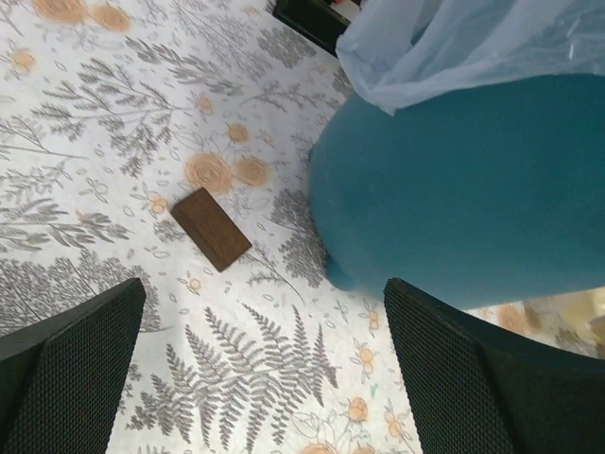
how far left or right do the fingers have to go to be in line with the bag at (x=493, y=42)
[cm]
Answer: right by 8.9 cm
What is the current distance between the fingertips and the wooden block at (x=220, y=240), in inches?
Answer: 6.1 in
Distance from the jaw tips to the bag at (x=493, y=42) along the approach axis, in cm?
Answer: 7.7 cm
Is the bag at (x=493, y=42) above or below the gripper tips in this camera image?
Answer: above
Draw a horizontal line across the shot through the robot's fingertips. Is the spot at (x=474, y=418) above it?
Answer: no
